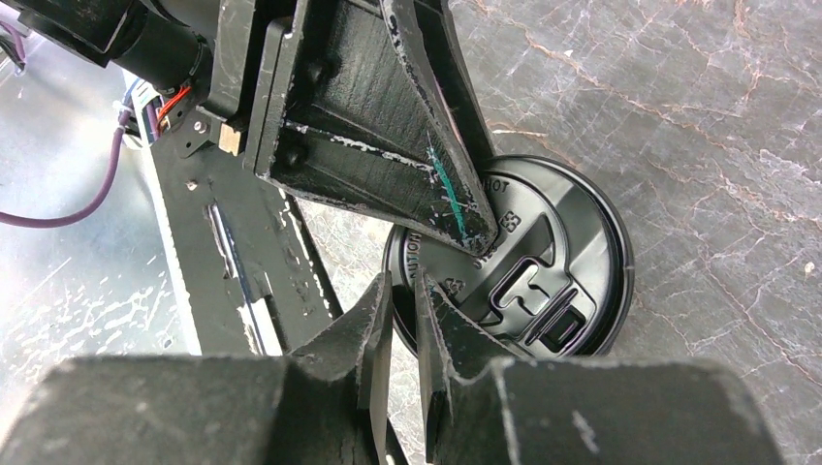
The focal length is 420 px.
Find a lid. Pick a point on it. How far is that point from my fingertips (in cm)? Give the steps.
Where the fingertips would meet: pixel (404, 281), depth ≈ 15.0 cm
Lid: pixel (543, 291), depth ≈ 14.1 cm
Forward = object depth - fingertip depth = 14.1 - 15.0 = -0.9 cm
Right of the fingertips ≈ 4.7 cm
Down from the fingertips ≈ 0.3 cm
Total distance = sqrt(forward^2 + right^2 + down^2) = sqrt((-0.9)^2 + 4.7^2 + 0.3^2) = 4.8 cm
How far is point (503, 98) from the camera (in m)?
0.273
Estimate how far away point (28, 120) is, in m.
0.528
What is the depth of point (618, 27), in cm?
25.3
